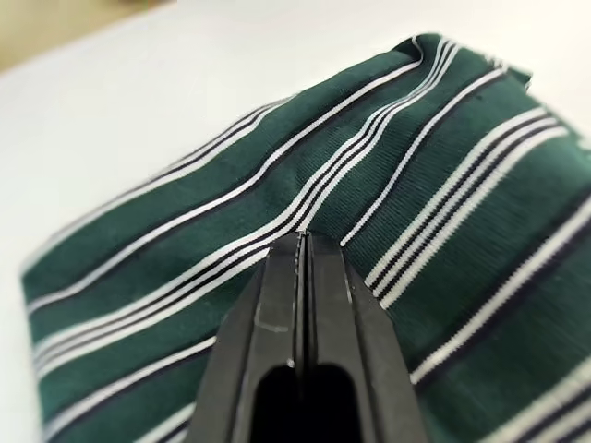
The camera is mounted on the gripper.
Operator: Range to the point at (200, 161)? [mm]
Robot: 113 millimeters.
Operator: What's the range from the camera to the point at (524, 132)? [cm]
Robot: 7.4 centimeters.
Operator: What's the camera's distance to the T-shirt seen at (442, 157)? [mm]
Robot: 83 millimeters.
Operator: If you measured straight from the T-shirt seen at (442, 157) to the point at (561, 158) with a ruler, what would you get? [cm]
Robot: 2.7 centimeters.
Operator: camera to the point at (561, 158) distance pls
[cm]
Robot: 6.9 centimeters.
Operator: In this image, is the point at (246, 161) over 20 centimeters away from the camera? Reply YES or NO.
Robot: NO.
